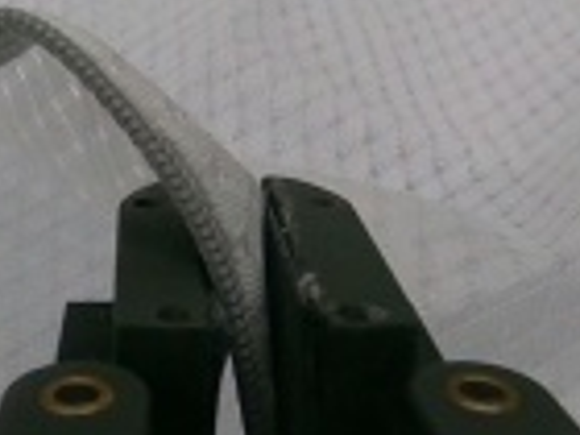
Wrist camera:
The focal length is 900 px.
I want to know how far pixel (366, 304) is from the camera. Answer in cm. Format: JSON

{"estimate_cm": 8.3}

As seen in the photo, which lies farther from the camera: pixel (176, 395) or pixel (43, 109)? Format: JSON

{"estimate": "pixel (43, 109)"}

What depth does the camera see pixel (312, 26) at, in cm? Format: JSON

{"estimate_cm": 20.4}

